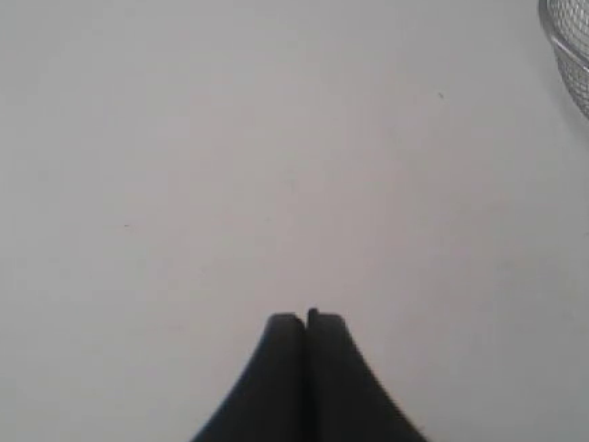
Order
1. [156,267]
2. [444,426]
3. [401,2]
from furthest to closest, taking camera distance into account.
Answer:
1. [401,2]
2. [156,267]
3. [444,426]

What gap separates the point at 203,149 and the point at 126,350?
132mm

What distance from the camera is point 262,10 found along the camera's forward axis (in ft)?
1.587

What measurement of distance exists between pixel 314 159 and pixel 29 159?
0.152m

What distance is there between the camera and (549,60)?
423mm

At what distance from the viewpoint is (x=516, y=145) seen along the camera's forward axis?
365mm

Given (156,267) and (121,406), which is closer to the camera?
(121,406)

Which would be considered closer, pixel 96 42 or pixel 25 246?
pixel 25 246

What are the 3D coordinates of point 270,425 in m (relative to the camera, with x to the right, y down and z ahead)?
(-0.003, 0.025, 0.082)

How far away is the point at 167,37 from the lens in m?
0.455

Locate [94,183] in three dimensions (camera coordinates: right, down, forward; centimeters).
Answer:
(-10.3, -1.9, 34.2)

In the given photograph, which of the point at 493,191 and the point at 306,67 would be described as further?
the point at 306,67

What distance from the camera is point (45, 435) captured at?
24.2 cm

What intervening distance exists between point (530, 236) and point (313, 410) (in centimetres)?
24.9

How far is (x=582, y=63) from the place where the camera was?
306 mm

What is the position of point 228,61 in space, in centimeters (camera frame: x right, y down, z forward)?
(-4.3, -10.4, 43.1)

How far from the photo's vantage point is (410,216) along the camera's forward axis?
0.324 meters

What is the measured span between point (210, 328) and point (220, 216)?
0.221 feet

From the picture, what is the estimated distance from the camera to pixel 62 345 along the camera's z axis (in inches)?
10.62

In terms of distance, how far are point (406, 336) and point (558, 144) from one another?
0.163m

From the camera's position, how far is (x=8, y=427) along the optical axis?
0.244 meters

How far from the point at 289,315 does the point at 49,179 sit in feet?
0.500

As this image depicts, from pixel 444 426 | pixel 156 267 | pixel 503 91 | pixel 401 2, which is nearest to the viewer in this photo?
pixel 444 426
